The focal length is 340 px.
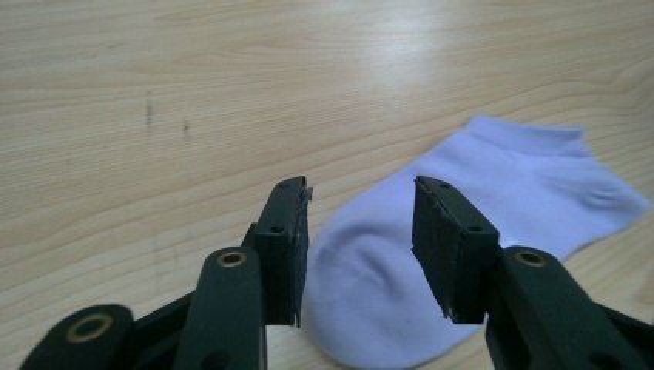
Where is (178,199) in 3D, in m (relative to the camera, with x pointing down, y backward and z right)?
(0.007, -0.172, -0.077)

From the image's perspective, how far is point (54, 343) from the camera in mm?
52

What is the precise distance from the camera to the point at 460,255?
73mm

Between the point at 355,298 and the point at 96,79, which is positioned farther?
the point at 96,79

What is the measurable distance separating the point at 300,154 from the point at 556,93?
18.2 centimetres

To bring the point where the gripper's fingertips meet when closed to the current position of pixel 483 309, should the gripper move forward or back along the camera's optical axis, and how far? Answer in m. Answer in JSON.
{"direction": "back", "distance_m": 0.037}

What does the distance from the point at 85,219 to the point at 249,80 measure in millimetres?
123

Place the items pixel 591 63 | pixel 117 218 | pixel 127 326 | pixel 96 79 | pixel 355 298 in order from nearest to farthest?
pixel 127 326
pixel 355 298
pixel 117 218
pixel 96 79
pixel 591 63

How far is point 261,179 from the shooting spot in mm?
180

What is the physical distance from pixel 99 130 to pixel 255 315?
0.19 m

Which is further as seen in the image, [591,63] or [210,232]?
[591,63]

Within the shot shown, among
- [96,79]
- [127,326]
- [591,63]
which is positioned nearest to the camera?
[127,326]

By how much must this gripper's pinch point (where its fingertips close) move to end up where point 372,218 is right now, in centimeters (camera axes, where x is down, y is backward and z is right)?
(0.8, -4.3, 1.2)

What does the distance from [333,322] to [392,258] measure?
0.04 metres

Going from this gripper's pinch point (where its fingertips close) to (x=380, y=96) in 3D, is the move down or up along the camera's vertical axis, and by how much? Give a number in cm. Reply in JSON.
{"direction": "up", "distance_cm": 6.5}

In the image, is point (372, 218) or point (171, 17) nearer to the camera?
point (372, 218)

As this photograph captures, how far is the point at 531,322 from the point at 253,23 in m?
0.26

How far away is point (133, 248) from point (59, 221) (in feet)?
0.14

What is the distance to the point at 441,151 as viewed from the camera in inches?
7.00

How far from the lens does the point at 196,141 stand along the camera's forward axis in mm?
192

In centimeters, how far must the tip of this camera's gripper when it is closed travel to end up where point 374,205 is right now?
5.1

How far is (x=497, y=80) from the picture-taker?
0.23 metres

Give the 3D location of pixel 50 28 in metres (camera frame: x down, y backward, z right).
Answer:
(-0.113, -0.239, -0.199)

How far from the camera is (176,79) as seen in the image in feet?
0.71

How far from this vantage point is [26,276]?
0.487 ft

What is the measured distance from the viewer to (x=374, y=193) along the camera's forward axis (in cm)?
17.1

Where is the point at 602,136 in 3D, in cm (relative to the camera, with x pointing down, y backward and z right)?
(-3.1, -20.8, 17.2)
